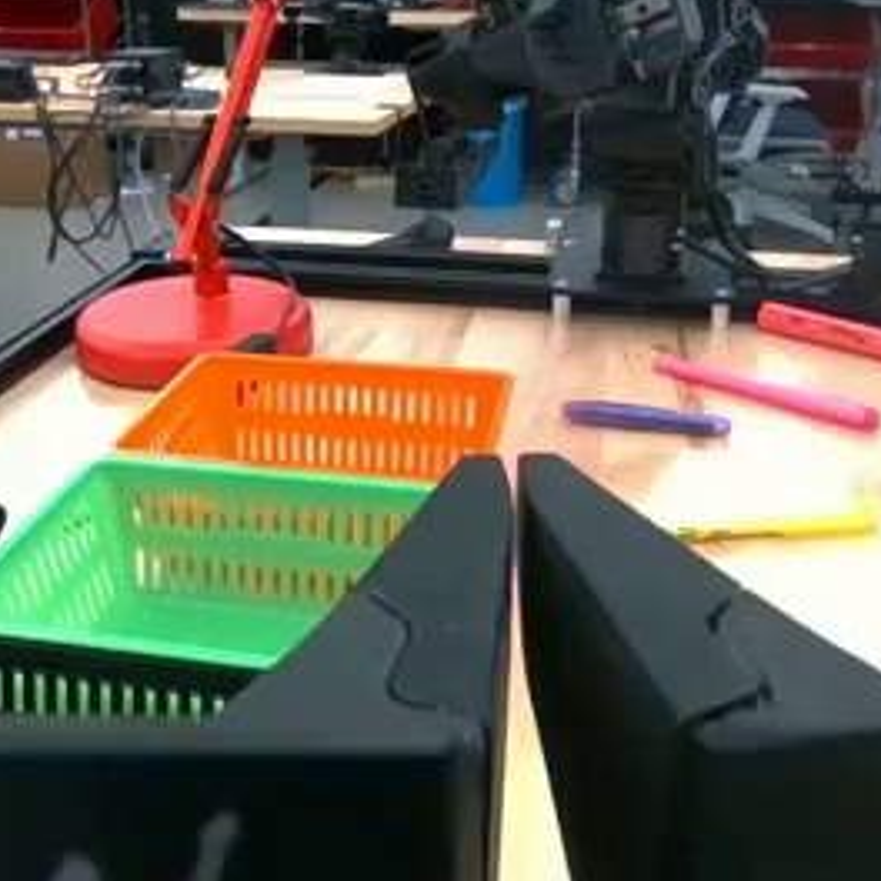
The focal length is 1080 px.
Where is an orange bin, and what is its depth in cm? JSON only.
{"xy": [281, 412], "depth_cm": 52.4}
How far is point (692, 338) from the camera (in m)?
0.713
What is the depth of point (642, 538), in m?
0.083
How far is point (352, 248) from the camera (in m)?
0.849
